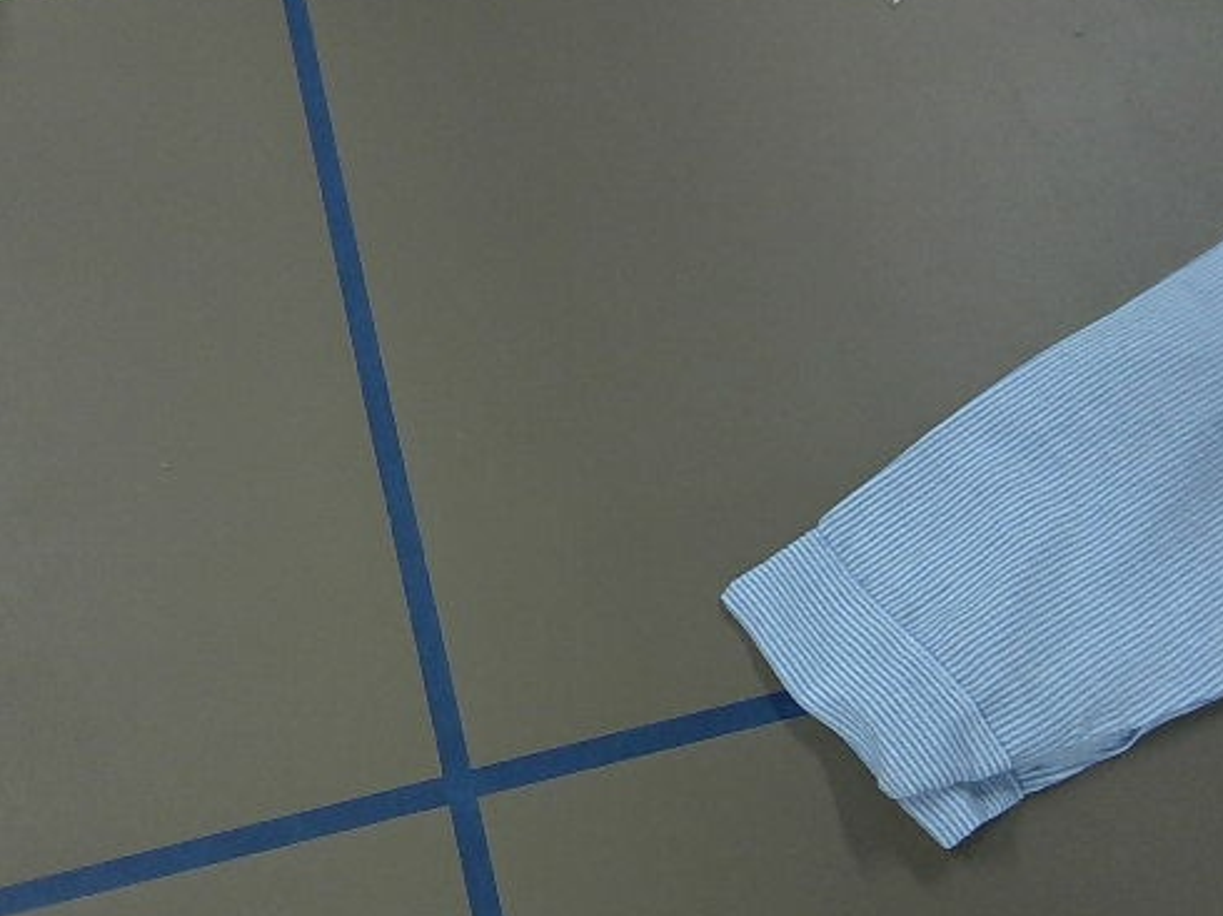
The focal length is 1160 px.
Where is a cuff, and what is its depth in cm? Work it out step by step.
Pixel: (852, 667)
Edge pixels: (762, 564), (991, 818)
Span in the image = √((991 - 762)² + (818 - 564)²) = 342 px
True span ≈ 11.3 cm
Depth = focal length × true span / span in the image = 1160 × 11.3 / 342 = 38.3 cm
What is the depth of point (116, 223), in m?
0.481
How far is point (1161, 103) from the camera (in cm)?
46.4
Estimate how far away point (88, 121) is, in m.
0.499
